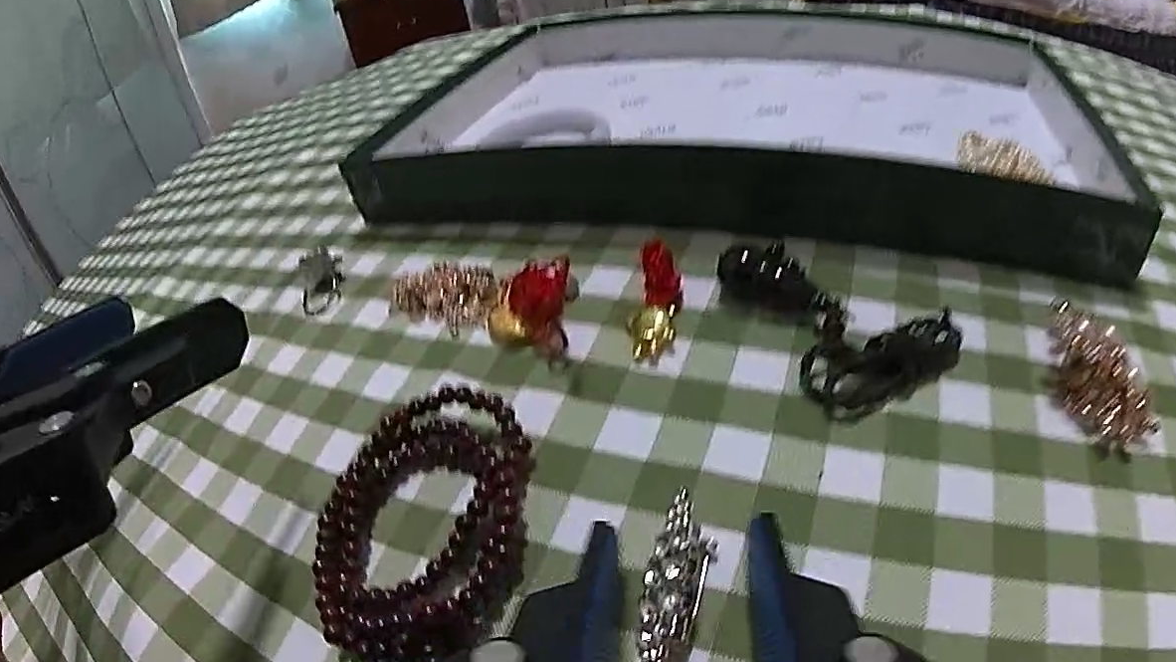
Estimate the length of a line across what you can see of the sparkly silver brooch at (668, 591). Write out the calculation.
Actual size ≈ 1.3 cm
Endpoints: (642, 585), (700, 600)
Size in pixels = √((700 - 642)² + (600 - 585)²) = 60 px
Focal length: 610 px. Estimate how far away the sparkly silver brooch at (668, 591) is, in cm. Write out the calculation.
Distance = focal length · actual size / size in pixels = 610 · 1.3 / 60 = 13.2 cm
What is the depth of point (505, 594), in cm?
12.8
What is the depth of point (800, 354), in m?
0.17
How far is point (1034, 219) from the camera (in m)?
0.17
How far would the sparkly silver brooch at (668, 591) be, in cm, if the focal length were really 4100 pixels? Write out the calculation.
Distance = focal length · actual size / size in pixels = 4100 · 1.3 / 60 = 88.8 cm
